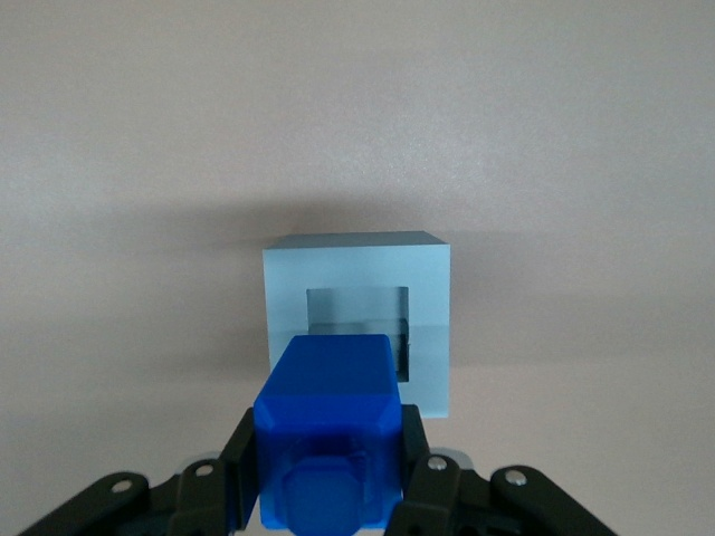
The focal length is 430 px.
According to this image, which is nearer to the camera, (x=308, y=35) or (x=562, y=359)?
(x=308, y=35)

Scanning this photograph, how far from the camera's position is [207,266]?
0.940ft

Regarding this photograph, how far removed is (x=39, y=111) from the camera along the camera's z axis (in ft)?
0.884

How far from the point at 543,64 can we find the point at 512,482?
0.855 ft

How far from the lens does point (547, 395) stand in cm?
30.4

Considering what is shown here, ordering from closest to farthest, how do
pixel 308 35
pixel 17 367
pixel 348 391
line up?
pixel 348 391 → pixel 308 35 → pixel 17 367

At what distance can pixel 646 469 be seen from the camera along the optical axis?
314 mm

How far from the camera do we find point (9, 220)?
0.280 metres

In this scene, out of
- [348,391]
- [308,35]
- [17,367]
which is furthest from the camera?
[17,367]

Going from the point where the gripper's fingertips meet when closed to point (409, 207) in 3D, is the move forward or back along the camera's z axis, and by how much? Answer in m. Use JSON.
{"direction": "forward", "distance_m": 0.127}

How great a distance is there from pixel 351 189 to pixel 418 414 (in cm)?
17.7

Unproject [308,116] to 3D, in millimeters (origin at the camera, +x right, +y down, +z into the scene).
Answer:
(-34, -97, 273)

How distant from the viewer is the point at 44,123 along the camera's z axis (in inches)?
10.65

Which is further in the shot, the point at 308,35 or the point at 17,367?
the point at 17,367

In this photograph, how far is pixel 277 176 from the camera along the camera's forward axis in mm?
278

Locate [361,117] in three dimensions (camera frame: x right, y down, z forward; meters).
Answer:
(-0.001, -0.096, 0.273)

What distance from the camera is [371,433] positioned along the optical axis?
125 millimetres

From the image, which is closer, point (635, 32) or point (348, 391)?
point (348, 391)

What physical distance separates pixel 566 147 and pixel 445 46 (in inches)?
4.00

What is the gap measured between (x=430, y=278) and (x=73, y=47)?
0.856ft

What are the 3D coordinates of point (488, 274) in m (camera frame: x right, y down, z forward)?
(0.085, 0.004, 0.290)

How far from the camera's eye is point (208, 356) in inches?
11.66

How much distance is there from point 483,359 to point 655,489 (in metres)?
0.168

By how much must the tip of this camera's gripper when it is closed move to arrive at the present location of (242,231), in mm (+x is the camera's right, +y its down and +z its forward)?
(-69, -78, 128)

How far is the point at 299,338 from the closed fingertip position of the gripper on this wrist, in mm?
47

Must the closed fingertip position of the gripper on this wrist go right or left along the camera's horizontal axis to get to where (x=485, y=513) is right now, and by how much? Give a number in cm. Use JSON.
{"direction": "right", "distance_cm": 3.7}

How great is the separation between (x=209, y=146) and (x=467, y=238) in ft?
0.583
